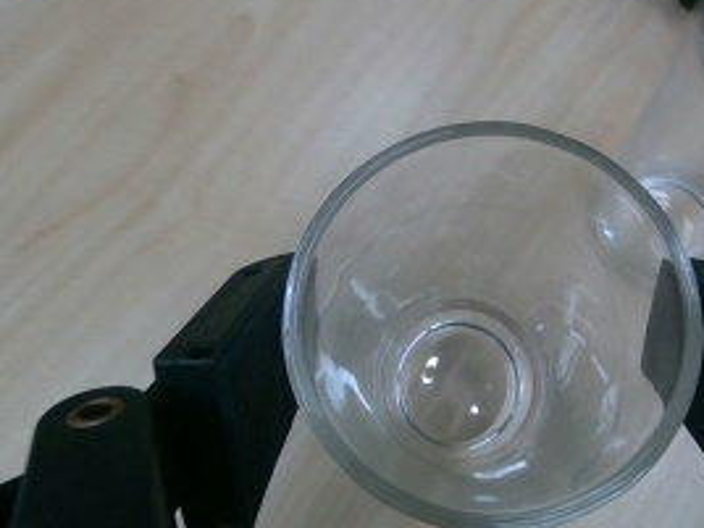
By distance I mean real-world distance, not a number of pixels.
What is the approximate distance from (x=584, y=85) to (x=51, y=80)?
23.9 centimetres

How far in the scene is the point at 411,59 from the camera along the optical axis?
25.8 cm

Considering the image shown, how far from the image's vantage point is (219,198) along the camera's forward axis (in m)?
0.246

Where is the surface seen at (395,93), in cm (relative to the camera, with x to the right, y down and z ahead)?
(2.0, -7.5, 25.3)

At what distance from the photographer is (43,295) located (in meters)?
0.242

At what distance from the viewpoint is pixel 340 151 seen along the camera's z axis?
24.7cm

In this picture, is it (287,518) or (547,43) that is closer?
(287,518)

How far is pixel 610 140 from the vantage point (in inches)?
9.19

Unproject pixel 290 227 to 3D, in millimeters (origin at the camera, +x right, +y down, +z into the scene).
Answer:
(-24, -15, 238)

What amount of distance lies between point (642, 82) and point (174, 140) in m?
0.207

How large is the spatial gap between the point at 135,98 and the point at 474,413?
0.203 m

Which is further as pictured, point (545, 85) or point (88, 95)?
point (88, 95)

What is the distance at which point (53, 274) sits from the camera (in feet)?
0.801

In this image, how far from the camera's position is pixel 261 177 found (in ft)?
0.811

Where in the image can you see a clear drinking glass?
(453,382)

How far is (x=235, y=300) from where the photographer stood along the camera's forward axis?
0.288 ft

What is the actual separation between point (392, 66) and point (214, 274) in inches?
4.72

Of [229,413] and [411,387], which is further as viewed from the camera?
[411,387]
